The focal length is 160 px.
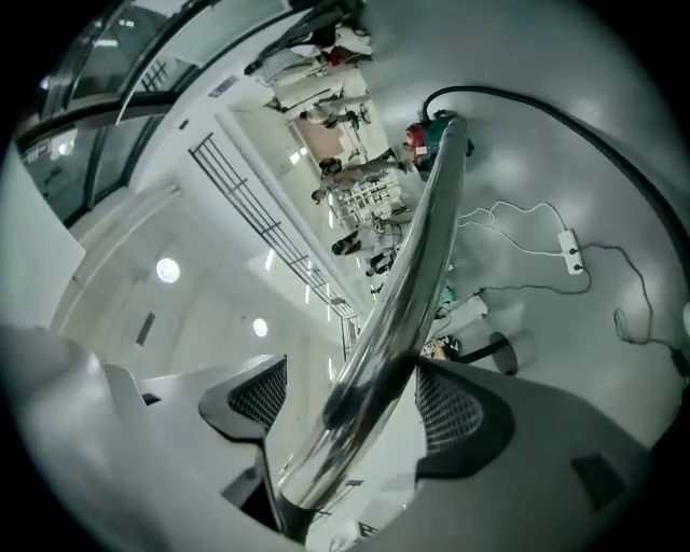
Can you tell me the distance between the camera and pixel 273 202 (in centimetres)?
319.6

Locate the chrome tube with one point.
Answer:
[405, 281]

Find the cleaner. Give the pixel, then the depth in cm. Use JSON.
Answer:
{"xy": [426, 134], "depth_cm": 92.1}

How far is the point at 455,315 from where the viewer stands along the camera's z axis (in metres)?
1.799

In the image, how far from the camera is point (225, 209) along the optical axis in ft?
10.898

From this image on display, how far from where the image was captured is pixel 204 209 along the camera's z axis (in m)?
3.189

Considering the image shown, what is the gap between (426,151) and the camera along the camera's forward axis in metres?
1.015

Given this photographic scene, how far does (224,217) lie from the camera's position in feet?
11.358

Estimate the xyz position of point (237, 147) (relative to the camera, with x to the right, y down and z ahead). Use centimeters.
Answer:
(-213.6, -251.2, 226.3)

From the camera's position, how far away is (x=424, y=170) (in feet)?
3.999

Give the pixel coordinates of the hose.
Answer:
(560, 118)

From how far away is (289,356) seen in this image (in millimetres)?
5987
